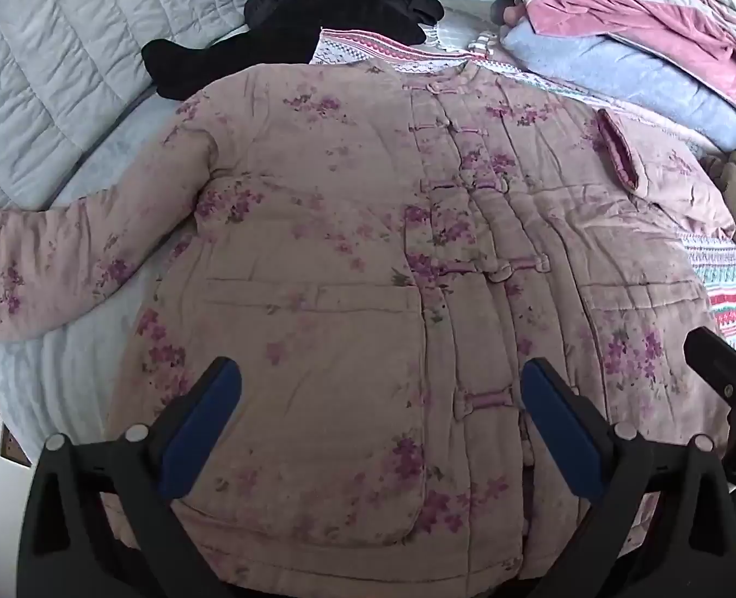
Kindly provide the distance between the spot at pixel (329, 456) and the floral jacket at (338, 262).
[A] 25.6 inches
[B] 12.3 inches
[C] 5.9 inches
[C] 5.9 inches
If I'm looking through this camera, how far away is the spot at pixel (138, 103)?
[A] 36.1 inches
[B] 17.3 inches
[B] 17.3 inches
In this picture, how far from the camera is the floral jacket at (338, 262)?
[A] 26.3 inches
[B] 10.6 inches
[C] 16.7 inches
[B] 10.6 inches
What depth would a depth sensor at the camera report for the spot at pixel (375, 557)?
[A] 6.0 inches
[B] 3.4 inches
[A] 6.0 inches
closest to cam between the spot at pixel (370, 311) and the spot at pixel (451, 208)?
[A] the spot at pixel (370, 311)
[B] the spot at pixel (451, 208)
[A] the spot at pixel (370, 311)
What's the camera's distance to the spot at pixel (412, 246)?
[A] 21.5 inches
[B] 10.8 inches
[B] 10.8 inches
